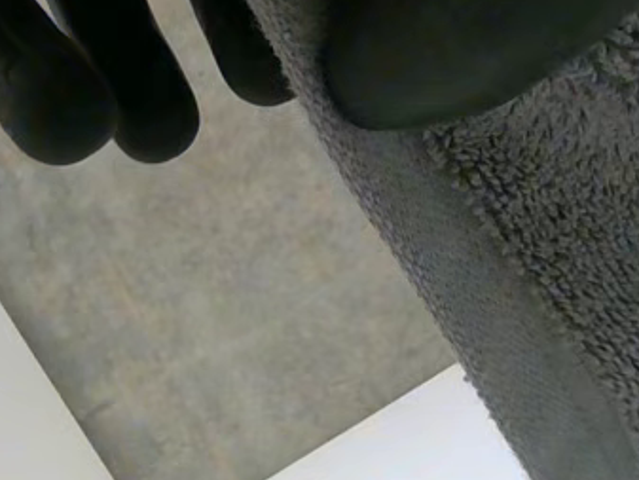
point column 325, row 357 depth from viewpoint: 694 mm
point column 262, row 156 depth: 665 mm
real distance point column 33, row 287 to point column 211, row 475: 237 mm
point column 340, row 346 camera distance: 694 mm
